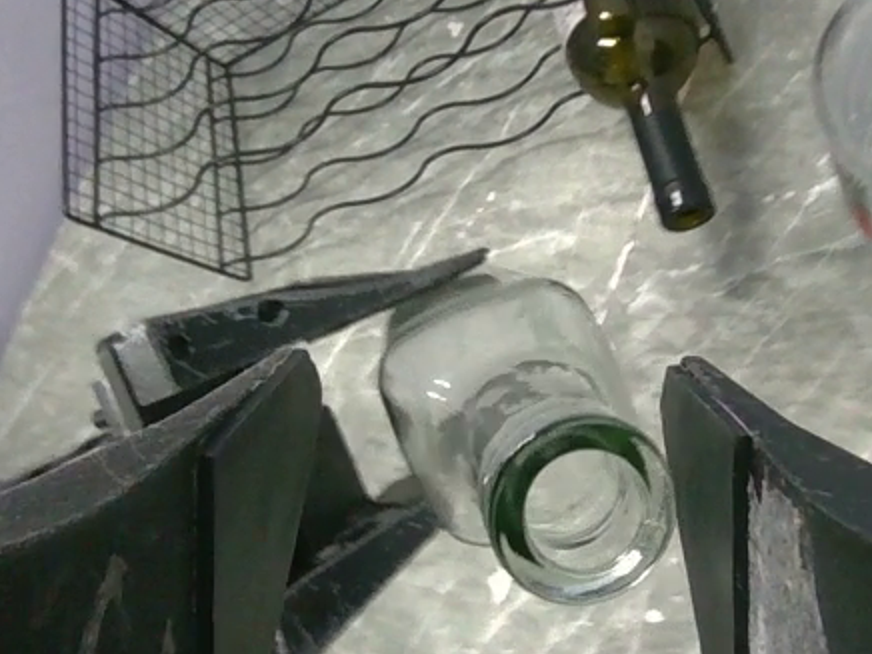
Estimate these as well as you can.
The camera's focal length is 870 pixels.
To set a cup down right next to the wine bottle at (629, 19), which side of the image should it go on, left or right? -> right
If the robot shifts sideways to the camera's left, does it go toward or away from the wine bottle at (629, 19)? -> away from
